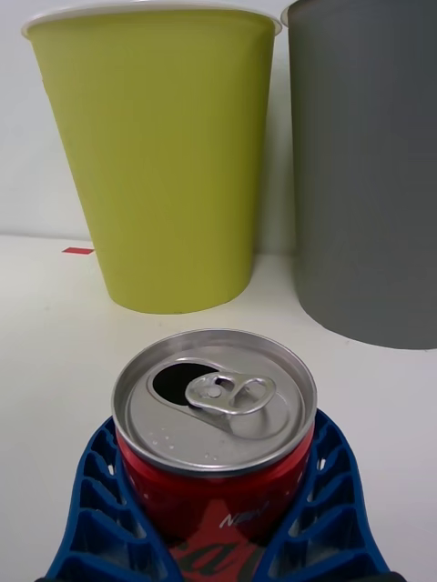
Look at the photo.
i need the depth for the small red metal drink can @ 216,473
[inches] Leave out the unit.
3.3

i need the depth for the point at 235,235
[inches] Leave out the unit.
12.8

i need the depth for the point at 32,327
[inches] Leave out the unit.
12.7

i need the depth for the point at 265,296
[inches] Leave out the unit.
14.0

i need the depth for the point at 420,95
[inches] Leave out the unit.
7.4

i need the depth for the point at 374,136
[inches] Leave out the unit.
8.2

